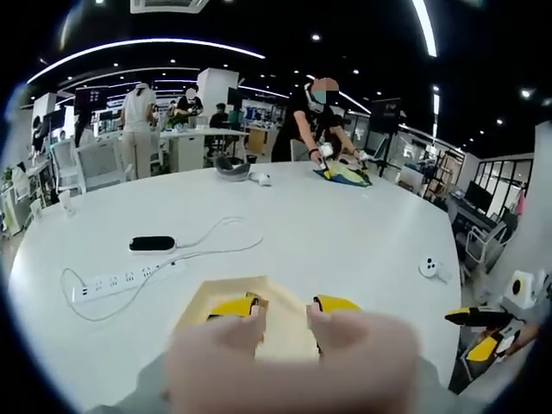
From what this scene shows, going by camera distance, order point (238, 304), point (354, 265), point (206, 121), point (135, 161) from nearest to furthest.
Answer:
point (238, 304), point (354, 265), point (135, 161), point (206, 121)

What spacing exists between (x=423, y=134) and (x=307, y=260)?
254.68 inches

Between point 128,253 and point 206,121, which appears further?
point 206,121

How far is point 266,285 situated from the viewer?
0.982ft

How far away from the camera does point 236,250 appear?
0.394 m

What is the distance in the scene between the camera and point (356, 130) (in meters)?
5.482

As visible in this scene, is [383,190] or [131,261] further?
[383,190]

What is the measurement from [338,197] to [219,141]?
132.42 inches

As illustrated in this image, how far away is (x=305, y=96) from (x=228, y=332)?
1479 millimetres

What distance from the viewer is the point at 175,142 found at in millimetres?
2177

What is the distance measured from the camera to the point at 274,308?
0.275 m

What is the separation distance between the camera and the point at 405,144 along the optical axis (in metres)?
4.677

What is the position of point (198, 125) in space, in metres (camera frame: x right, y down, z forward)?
(-1.624, -1.693, 2.994)

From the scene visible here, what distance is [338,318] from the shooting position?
0.067 metres

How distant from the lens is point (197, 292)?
24.4 cm

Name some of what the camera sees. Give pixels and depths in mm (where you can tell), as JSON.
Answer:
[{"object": "tan paper tray", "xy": [200, 297], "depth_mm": 245}, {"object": "white controller", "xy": [429, 267], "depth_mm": 389}, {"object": "white power strip", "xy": [121, 280]}]

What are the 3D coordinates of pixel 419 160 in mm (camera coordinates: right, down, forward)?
(4330, -1632, 4393)

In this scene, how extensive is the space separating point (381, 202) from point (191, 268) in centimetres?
90.7
